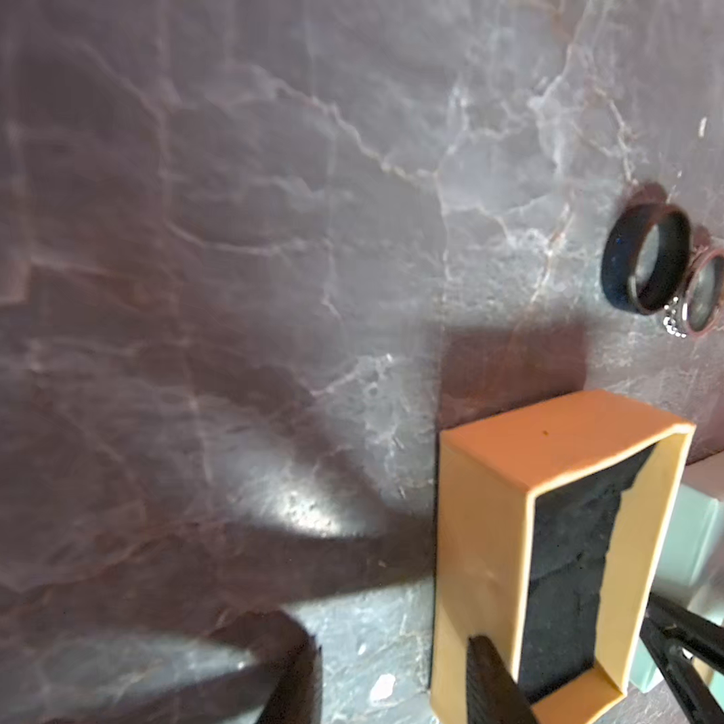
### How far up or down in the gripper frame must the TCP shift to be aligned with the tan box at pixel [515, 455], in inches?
Up by 1.6 in

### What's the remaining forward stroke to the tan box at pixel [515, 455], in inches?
0.4 in

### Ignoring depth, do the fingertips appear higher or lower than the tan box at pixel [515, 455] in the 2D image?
Lower

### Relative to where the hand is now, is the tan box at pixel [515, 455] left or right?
Right

